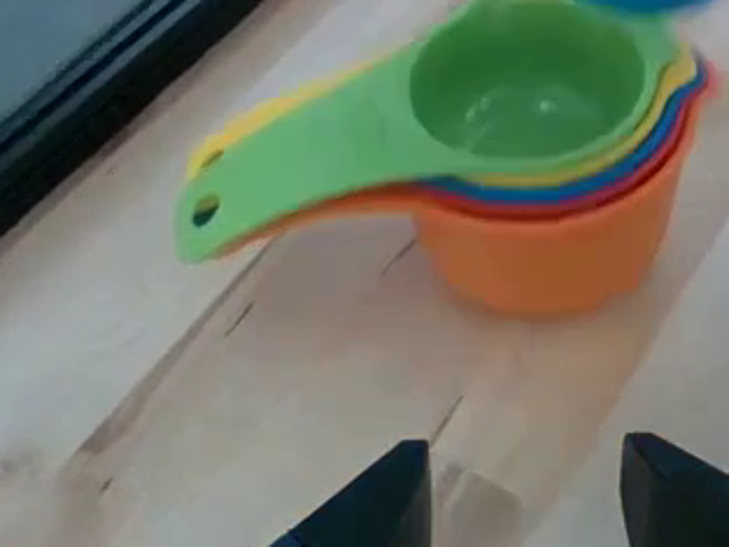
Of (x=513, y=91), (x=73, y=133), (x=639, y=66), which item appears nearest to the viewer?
(x=639, y=66)

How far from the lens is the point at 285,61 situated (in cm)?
33.0

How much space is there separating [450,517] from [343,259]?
98 millimetres

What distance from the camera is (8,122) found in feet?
1.022

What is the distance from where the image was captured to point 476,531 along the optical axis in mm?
194

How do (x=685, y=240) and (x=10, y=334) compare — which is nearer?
(x=685, y=240)

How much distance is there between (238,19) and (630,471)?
30.3cm

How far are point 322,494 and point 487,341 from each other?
0.220ft

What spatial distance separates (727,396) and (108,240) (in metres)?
0.218

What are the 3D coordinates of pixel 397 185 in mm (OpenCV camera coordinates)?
(9, -22, 190)

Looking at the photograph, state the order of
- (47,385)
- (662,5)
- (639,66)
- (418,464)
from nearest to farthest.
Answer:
(418,464)
(662,5)
(639,66)
(47,385)

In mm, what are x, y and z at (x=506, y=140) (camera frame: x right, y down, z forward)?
(40, -37, 210)

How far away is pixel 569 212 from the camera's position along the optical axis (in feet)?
0.597

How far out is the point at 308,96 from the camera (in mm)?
216

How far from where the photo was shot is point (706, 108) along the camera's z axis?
26.7 centimetres

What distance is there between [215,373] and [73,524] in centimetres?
5.9

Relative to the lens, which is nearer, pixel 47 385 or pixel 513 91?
pixel 513 91

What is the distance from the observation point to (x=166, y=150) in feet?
1.022

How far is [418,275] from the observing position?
0.249 meters

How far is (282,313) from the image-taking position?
0.826 feet

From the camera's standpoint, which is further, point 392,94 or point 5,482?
point 5,482

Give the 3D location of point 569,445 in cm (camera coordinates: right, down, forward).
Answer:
(5.7, 4.8, 20.3)

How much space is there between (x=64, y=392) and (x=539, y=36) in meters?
0.183
